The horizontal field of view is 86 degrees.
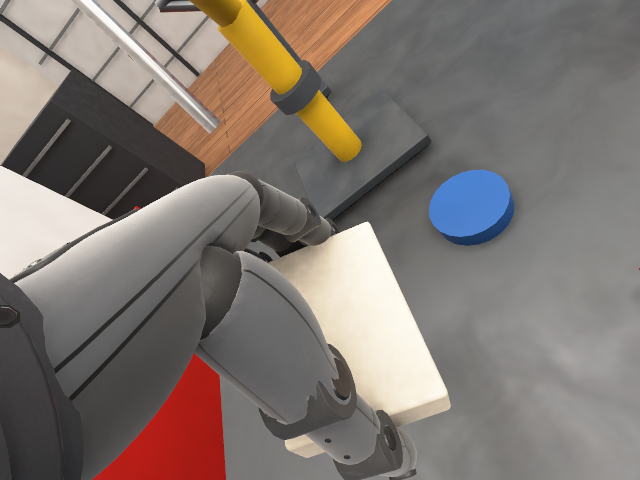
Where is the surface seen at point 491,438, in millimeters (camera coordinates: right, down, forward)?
(118, 137, 237)

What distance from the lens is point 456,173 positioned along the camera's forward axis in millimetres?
354

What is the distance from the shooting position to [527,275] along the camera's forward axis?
270 mm

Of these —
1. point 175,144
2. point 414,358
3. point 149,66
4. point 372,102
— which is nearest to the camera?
point 414,358

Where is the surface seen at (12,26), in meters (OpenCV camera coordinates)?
(-3.352, -2.327, 3.758)

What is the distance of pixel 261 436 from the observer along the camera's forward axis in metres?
0.354

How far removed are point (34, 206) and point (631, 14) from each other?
1932 mm

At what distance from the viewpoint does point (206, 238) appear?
89mm

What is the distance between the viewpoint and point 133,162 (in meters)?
2.349

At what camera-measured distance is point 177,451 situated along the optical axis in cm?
128.1

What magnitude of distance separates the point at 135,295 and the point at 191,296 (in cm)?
1.3

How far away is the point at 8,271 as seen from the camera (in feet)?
4.119

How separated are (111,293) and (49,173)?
2828mm

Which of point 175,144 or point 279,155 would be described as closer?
point 279,155

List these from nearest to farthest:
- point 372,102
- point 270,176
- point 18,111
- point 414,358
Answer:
point 414,358, point 372,102, point 270,176, point 18,111

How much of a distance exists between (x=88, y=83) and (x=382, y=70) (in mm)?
2664

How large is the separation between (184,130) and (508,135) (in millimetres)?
4132

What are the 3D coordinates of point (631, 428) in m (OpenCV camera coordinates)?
(0.180, 0.109, 0.200)

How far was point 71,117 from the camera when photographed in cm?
206.3

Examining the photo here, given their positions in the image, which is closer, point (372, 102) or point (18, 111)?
point (372, 102)

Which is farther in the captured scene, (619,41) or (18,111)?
(18,111)

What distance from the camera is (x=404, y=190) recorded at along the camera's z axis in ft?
1.266

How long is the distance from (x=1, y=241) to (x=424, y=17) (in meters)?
1.604
